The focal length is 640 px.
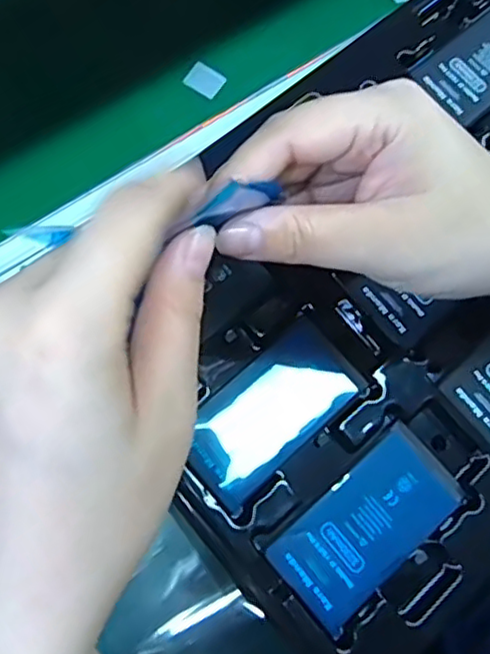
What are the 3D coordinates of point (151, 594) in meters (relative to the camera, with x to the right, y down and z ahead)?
(-0.059, 0.164, 0.401)

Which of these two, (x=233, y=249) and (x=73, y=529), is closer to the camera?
(x=73, y=529)

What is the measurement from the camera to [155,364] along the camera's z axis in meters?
0.178

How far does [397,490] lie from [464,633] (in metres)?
0.059

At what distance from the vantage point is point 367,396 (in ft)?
0.990

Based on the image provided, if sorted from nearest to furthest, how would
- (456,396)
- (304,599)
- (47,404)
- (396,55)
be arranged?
(47,404) → (304,599) → (456,396) → (396,55)

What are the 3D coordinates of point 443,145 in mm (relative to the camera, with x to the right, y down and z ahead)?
(65, -60, 215)

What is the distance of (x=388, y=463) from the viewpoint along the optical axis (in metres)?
0.293

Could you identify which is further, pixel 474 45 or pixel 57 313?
pixel 474 45

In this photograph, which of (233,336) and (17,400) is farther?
(233,336)

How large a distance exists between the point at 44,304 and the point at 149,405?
0.039 m

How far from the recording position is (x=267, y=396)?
1.736 feet

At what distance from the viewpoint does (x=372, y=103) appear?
20.9cm

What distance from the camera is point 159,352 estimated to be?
180 mm

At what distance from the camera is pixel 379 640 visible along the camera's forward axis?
268mm

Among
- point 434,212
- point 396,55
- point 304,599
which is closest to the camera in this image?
point 434,212

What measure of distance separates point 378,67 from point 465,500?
21.6 centimetres

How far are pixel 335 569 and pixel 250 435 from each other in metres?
0.251

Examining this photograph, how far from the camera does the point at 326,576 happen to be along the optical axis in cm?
27.7

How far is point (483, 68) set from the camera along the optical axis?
1.151 feet

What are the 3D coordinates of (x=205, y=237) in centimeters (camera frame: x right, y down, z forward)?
(-1.3, -2.7, 19.7)

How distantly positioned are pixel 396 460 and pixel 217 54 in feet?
1.207
